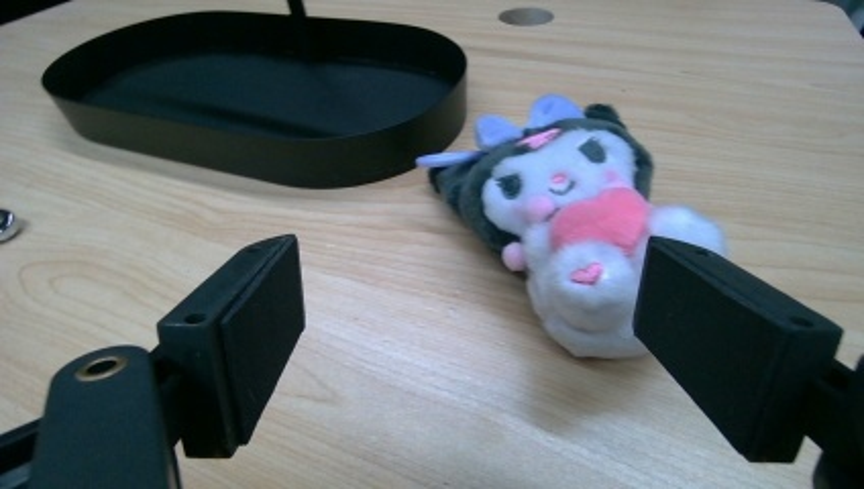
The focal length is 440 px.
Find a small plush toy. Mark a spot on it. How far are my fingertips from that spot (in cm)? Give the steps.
Where the fingertips would meet: pixel (466, 270), depth ~ 11.2 cm
Small plush toy: pixel (569, 219), depth ~ 13.6 cm
Ahead = object depth - fingertip depth = 13.6 - 11.2 = 2.4 cm
Right of the fingertips ~ 3.4 cm
Down from the fingertips ~ -1.4 cm
Total distance = sqrt(ahead**2 + right**2 + down**2) = sqrt(2.4**2 + 3.4**2 + (-1.4)**2) = 4.4 cm
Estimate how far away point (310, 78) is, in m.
0.329
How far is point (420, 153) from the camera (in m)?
0.238
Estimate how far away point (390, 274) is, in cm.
18.9
